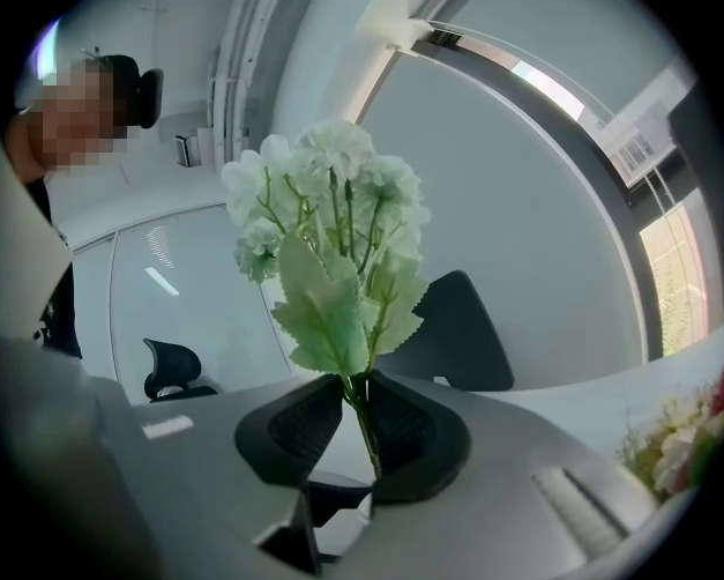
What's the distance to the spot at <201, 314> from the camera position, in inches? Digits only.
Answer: 33.8
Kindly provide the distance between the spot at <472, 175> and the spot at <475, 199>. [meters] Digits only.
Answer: 0.059
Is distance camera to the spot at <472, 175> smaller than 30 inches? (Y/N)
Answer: Y
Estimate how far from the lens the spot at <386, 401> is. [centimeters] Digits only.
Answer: 8.1
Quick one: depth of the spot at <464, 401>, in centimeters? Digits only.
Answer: 6.2
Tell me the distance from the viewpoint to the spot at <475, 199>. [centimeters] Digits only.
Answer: 33.9
